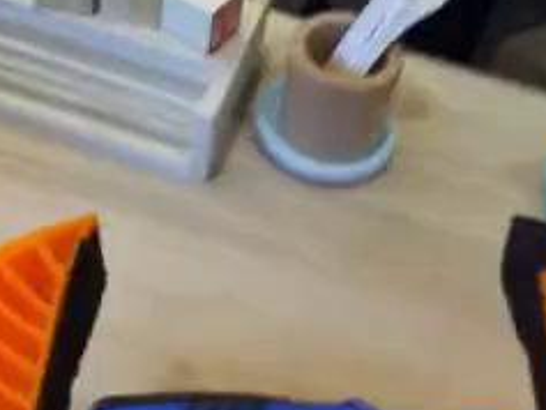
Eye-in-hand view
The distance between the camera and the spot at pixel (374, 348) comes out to 0.401 m.
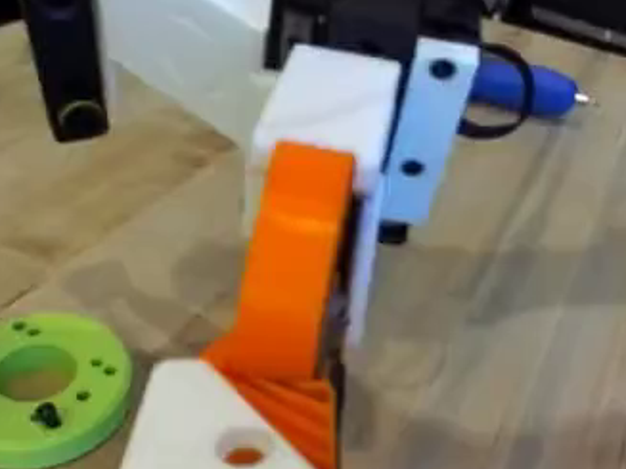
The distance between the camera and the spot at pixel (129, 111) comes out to 0.605 m.
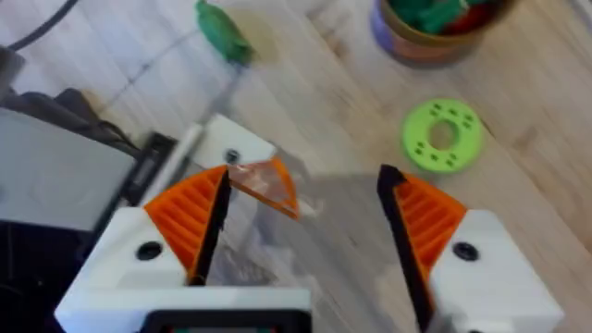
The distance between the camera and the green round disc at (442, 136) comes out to 0.403 m.
